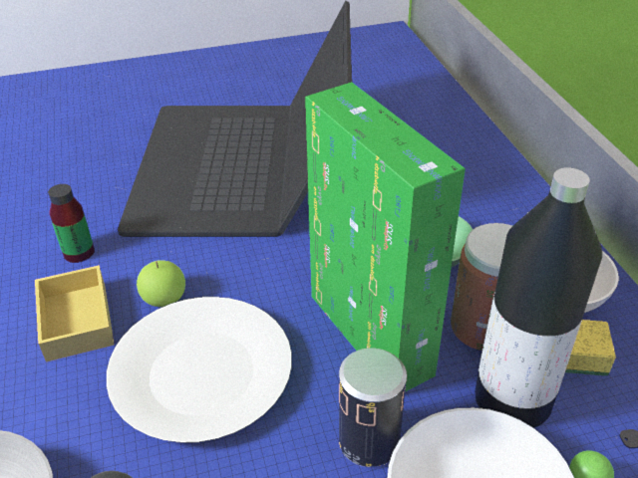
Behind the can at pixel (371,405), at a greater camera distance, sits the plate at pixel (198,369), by 17 centimetres.
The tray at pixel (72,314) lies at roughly 93 centimetres from the camera.
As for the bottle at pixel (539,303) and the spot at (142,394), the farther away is the spot at (142,394).
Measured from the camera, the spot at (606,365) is 84 centimetres away.
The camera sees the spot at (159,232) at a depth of 104 centimetres.
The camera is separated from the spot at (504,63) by 125 centimetres.
